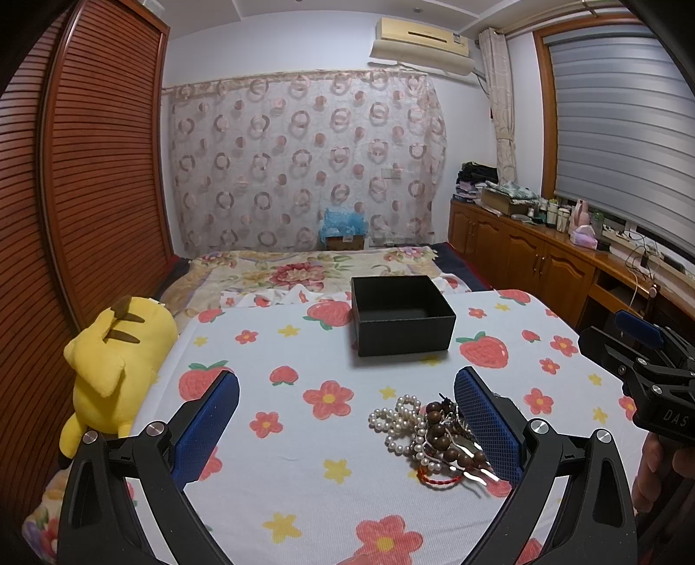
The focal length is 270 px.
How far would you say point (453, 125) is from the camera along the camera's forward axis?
76.25 inches

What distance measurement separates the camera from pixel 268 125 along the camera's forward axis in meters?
1.774

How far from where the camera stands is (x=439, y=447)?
0.194 metres

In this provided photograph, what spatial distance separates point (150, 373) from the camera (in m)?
0.465

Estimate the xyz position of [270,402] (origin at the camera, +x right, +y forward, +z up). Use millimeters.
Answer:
(-87, 270, -133)

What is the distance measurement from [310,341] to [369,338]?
0.305 feet

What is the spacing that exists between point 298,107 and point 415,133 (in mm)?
962

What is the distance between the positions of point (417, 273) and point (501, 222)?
87.3 cm

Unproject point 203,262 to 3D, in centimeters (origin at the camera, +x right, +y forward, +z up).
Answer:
(-76.0, 127.0, 11.4)

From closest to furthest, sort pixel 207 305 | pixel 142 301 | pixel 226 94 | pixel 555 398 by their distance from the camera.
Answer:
pixel 555 398
pixel 142 301
pixel 207 305
pixel 226 94

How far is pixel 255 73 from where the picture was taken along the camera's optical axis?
61.20 inches

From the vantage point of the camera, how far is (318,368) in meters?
0.322

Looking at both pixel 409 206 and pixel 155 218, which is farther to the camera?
pixel 409 206

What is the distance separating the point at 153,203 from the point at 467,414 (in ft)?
4.451

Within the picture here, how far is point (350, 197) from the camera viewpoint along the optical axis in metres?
2.132

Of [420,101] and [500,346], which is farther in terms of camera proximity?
[420,101]

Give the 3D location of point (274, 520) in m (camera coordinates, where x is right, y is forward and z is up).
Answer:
(-0.060, 0.148, -0.192)

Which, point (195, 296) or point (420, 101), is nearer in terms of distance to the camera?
point (195, 296)

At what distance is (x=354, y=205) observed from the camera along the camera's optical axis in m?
2.161

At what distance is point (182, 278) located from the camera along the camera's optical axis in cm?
106.2

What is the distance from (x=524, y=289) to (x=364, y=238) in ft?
4.093

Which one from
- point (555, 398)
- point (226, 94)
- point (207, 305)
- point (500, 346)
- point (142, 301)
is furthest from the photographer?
point (226, 94)

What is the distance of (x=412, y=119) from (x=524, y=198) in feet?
3.584
